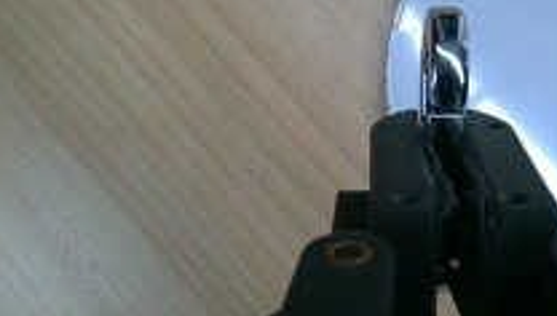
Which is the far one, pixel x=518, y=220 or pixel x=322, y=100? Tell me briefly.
Pixel x=322, y=100 is further away.
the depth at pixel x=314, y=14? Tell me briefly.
Close to 228 mm.
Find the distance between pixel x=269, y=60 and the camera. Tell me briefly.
Somewhere near 229 mm.
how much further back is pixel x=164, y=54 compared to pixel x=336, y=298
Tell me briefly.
172 mm farther.
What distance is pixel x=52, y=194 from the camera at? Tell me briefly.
239 mm from the camera.
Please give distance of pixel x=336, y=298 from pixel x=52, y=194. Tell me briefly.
I get 195 mm.
